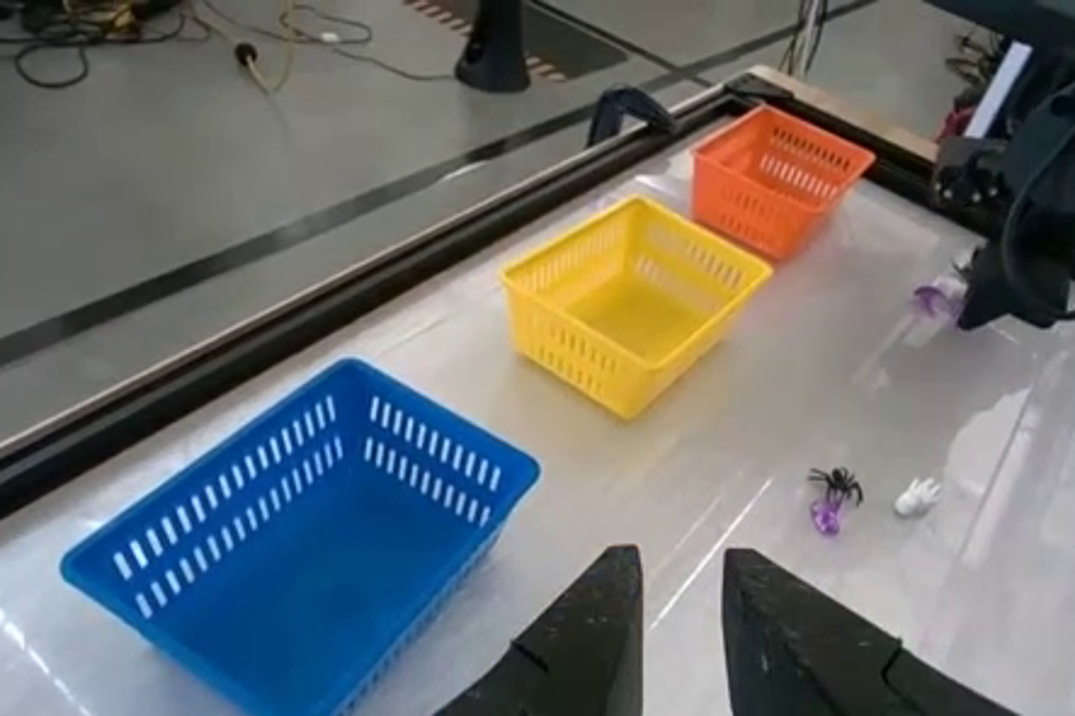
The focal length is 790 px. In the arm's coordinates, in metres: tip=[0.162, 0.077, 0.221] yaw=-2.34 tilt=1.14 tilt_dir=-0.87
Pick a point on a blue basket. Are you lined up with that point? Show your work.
Blue basket: pixel (292, 557)
Where the gripper would land if it went straight down: below the picture
Offset right in the picture: about -0.113 m
Offset up in the picture: about 0.152 m
Picture right, in the arm's axes = (cos(yaw), sin(yaw)) = (cos(-2.34), sin(-2.34)) = (-0.696, -0.718)
Picture up, in the arm's axes = (-sin(yaw), cos(yaw)) = (0.718, -0.696)
Move = offset right * picture right + offset up * picture up = -0.113 * (-0.696, -0.718) + 0.152 * (0.718, -0.696) = (0.188, -0.025) m
New position = tip + move = (0.162, 0.077) + (0.188, -0.025) = (0.350, 0.052) m
Distance to move = sqrt(0.188^2 + (-0.025)^2) = 0.190 m
Lined up (within 0.02 m)? 0.190 >= 0.02, so no
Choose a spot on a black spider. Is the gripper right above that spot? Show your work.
Black spider: pixel (840, 481)
Where the gripper would land if it went straight down: below the picture
Offset right in the picture: about 0.173 m
Offset up in the picture: about 0.248 m
Picture right, in the arm's axes = (cos(yaw), sin(yaw)) = (cos(-2.34), sin(-2.34)) = (-0.696, -0.718)
Picture up, in the arm's axes = (-sin(yaw), cos(yaw)) = (0.718, -0.696)
Move = offset right * picture right + offset up * picture up = 0.173 * (-0.696, -0.718) + 0.248 * (0.718, -0.696) = (0.058, -0.297) m
New position = tip + move = (0.162, 0.077) + (0.058, -0.297) = (0.220, -0.220) m
Distance to move = sqrt(0.058^2 + (-0.297)^2) = 0.303 m
Lined up (within 0.02 m)? 0.303 >= 0.02, so no
